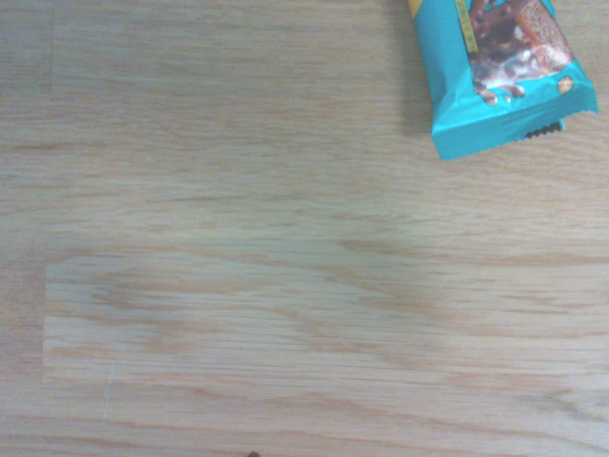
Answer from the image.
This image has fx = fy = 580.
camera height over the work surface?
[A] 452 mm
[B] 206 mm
B
